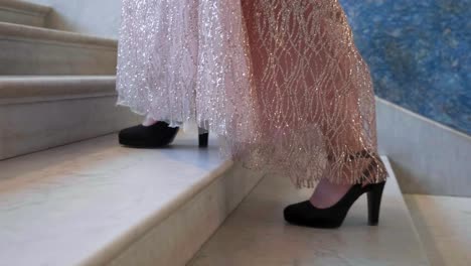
> how far the black high heel shoe at 340,207 from the shoe heel at 374,203
Use a full sentence.
The actual distance between the black high heel shoe at 340,207 and the shoe heel at 374,203 is close to 0.3 feet.
> In the actual world, point 343,45 is how far from point 305,221? Use a full sentence.
A straight line from point 343,45 to point 305,221 would be 1.4 feet long.
> How far do you reckon point 172,105 is from point 184,0? Use a full sentence.
The actual distance between point 172,105 and point 184,0 is close to 0.8 feet.
> what depth is the black high heel shoe at 340,207 at
Use a full sentence.
Seen from the camera, the black high heel shoe at 340,207 lies at a depth of 6.8 feet.
> What's the distance from my viewpoint to the shoe heel at 374,203? Use a full sentence.
Relative to the camera, the shoe heel at 374,203 sits at a depth of 6.9 feet.
> Please report the distance between the lens and point 172,105. Use a full sentence.
The distance between the lens and point 172,105 is 6.9 feet.
